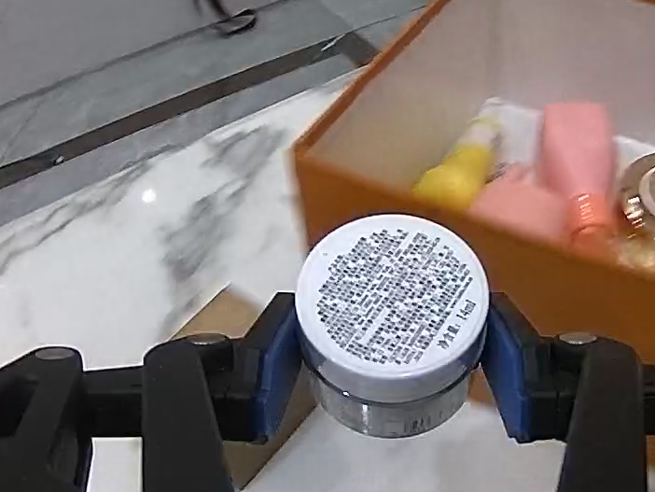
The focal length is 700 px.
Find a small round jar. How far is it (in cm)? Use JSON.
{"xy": [393, 294], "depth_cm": 12.8}
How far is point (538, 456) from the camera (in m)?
0.273
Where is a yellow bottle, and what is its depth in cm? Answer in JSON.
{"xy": [460, 175], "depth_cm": 35.5}
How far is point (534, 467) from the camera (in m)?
0.269
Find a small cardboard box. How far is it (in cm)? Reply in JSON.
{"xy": [227, 315], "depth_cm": 26.8}
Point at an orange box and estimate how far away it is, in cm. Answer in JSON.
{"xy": [533, 28], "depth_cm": 41.6}
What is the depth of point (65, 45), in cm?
119.5
